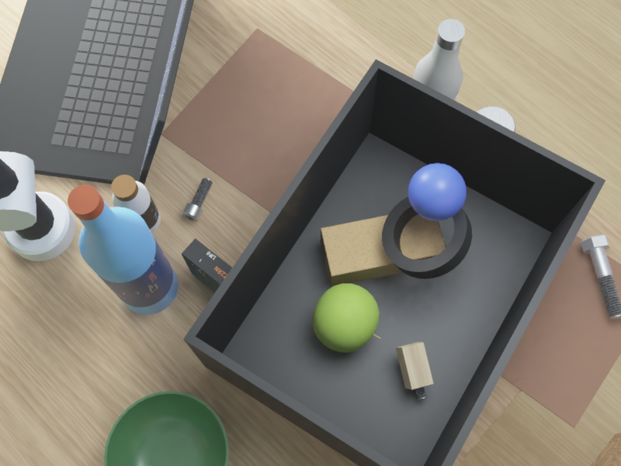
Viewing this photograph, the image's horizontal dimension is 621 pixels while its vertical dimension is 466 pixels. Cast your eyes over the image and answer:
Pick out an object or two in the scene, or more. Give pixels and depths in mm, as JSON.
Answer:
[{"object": "bottle", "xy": [123, 252], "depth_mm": 794}, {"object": "bolt", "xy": [197, 201], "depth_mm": 1018}]

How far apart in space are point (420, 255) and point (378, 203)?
0.114m

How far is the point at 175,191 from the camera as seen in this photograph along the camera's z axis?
104.3 cm

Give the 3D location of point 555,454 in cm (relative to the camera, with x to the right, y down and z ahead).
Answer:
(52.0, 47.0, 161.5)

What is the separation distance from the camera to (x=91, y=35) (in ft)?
3.650

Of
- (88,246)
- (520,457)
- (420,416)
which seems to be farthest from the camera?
(520,457)

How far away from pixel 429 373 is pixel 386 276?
14.7 centimetres

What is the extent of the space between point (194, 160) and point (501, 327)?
0.468 m

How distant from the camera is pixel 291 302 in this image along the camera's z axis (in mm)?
983

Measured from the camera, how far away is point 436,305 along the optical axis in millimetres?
981

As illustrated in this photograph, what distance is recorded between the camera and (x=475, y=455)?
5.301ft

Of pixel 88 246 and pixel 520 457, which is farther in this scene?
pixel 520 457

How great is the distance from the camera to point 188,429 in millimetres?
931

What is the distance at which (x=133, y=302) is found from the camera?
3.035 feet

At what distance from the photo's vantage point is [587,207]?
846 millimetres

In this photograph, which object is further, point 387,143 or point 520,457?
point 520,457

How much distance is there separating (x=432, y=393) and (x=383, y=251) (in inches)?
7.32

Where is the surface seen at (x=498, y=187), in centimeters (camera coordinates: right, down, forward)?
(24.5, -5.9, 99.0)
